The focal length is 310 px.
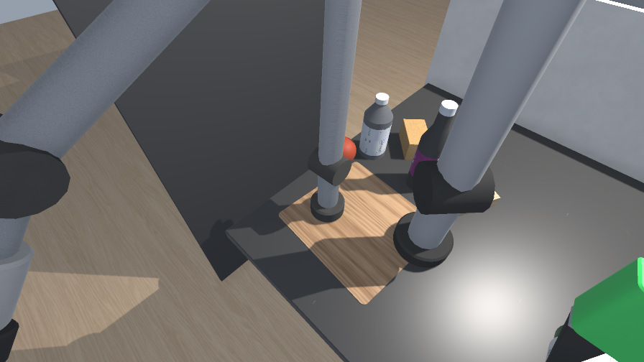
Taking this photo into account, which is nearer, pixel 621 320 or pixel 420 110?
pixel 621 320

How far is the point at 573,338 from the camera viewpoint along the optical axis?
9.40 inches

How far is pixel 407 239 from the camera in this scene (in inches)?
24.09

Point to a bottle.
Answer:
(376, 128)

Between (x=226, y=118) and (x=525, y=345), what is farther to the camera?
(x=226, y=118)

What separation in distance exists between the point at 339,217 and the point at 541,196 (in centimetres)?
49.2

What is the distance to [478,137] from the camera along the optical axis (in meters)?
0.388

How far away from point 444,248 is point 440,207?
16.9 cm

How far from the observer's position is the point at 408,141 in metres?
0.771

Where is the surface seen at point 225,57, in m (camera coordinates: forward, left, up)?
(0.838, 0.264, 0.337)

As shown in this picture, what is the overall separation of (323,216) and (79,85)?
0.491 m

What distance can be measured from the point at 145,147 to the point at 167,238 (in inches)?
38.87

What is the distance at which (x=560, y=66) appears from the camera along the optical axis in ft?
2.486

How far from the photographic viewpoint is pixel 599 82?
0.723 m

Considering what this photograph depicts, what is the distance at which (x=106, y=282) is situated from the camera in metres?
1.483

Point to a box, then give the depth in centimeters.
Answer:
[411,136], 78.1 centimeters

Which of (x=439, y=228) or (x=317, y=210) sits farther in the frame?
(x=317, y=210)

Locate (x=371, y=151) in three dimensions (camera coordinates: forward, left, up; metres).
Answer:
(0.778, -0.127, 0.076)

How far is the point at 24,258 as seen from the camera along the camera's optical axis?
24.9 cm
